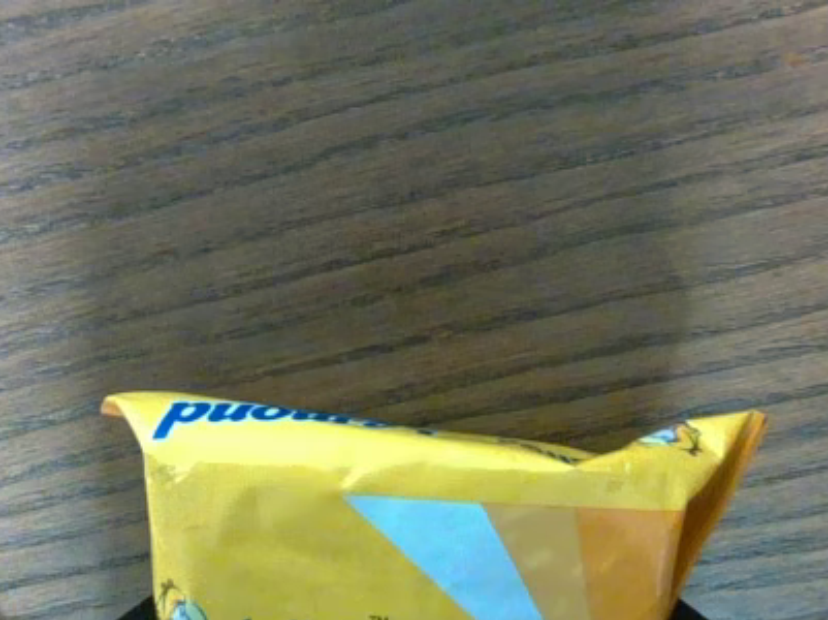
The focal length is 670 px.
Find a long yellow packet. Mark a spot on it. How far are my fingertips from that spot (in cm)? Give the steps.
Where the fingertips would meet: at (403, 610), depth ≈ 9.5 cm
Long yellow packet: at (420, 577), depth ≈ 7.0 cm
Forward = object depth − fingertip depth = 7.0 − 9.5 = -2.5 cm
Right of the fingertips ≈ 0.2 cm
Down from the fingertips ≈ -1.2 cm
Distance = √(forward² + right² + down²) = √((-2.5)² + 0.2² + (-1.2)²) = 2.8 cm
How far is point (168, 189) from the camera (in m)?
0.088
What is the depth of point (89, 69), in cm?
8.5
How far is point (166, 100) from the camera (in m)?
0.086
